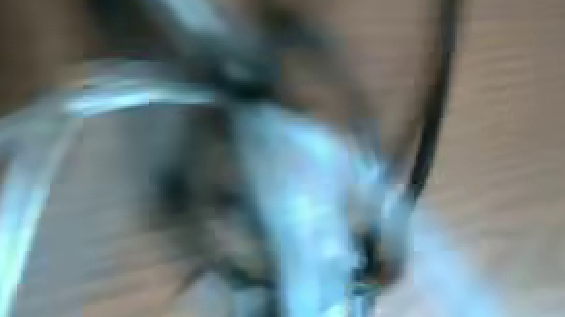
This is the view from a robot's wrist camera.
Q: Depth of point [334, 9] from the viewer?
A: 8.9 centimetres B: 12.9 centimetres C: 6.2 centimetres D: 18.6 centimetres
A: D
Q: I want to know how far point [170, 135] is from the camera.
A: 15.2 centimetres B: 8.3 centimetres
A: A
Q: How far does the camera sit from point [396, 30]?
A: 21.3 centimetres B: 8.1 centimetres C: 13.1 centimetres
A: A
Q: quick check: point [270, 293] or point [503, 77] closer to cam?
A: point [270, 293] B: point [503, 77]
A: A
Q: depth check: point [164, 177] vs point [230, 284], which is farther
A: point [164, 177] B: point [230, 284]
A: B
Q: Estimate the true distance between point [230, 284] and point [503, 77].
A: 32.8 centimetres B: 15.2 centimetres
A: B
